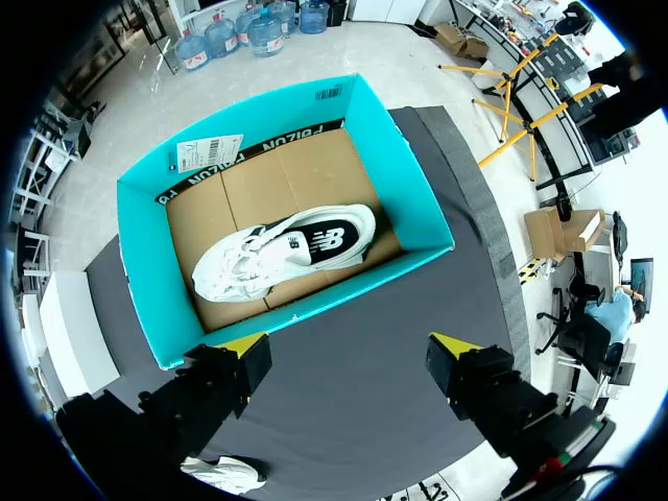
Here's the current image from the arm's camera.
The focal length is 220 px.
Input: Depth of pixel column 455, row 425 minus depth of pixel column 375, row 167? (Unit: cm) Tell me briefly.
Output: Roughly 5.7 centimeters farther from the camera.
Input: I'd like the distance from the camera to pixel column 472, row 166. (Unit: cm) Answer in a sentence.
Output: The depth is 43.9 centimeters.
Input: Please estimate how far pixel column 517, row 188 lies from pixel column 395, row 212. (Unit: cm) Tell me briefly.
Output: Best guess: 180.3 centimeters.
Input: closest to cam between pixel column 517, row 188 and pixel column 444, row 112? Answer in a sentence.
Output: It's pixel column 444, row 112.
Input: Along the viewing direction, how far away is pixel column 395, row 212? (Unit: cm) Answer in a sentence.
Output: It's roughly 34.6 centimeters from the lens.
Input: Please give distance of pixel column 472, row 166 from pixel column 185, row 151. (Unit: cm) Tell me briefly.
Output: roughly 58.4 centimeters
